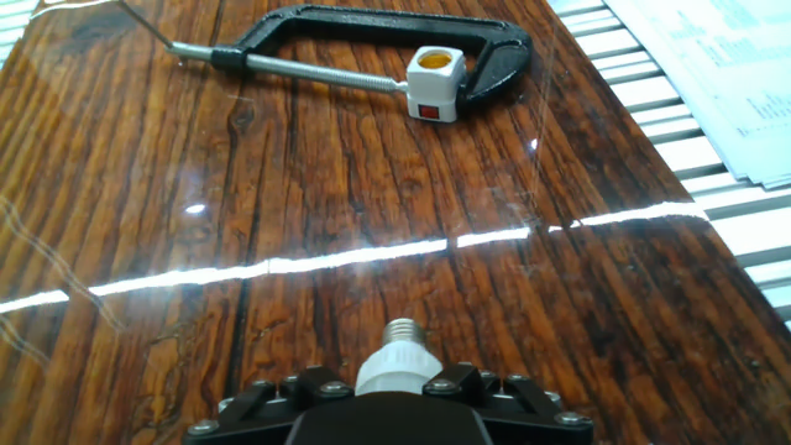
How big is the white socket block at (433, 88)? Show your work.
True size: about 6.0 cm
Endpoints: (429, 119), (439, 47)
Size in the image = sqrt((439 - 429)^2 + (119 - 47)^2) = 73 px
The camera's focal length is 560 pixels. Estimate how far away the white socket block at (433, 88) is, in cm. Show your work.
Distance = focal length * true size / size in the image = 560 * 6.0 / 73 = 46.0 cm
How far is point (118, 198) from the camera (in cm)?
46.3
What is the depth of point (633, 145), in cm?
42.9
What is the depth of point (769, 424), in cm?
28.5
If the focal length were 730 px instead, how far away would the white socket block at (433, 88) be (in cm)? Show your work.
Distance = focal length * true size / size in the image = 730 * 6.0 / 73 = 60.0 cm
